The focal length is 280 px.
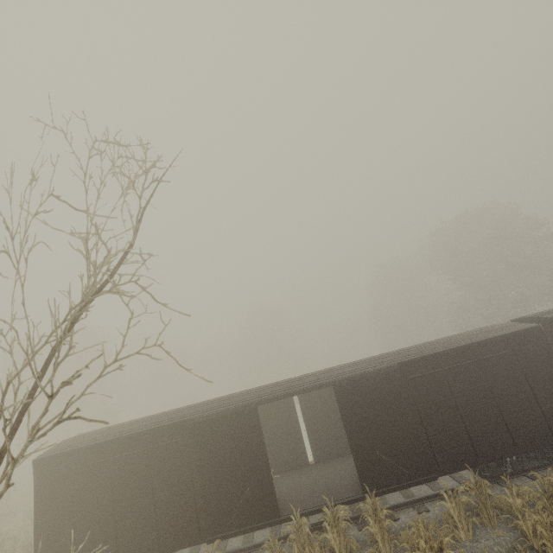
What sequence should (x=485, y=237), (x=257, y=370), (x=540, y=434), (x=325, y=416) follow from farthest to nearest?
1. (x=257, y=370)
2. (x=485, y=237)
3. (x=325, y=416)
4. (x=540, y=434)

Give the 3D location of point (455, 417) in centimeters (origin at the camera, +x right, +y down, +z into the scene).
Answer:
(610, 481, 941)

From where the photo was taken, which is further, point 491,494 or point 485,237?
point 485,237

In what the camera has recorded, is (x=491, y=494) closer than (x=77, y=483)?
Yes

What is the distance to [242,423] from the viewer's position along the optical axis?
9586 mm

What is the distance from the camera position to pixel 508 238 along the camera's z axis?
1193 inches

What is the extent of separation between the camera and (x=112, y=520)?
9000mm

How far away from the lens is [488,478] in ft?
31.6

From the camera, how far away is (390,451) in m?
9.19

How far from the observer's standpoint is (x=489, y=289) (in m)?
31.8

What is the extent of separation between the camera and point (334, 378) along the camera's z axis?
9.91 meters

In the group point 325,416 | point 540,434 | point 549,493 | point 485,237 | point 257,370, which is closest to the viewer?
point 549,493

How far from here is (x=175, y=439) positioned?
956cm

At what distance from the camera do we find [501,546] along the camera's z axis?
7.61 metres

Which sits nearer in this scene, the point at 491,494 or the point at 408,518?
the point at 491,494

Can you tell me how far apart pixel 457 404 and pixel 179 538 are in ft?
33.2
